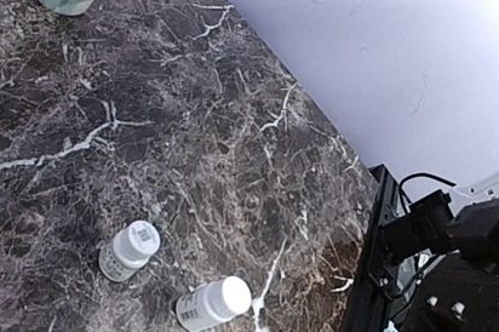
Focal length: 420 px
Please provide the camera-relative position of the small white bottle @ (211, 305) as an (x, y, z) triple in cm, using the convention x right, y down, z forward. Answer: [-3.4, 9.2, 29.3]
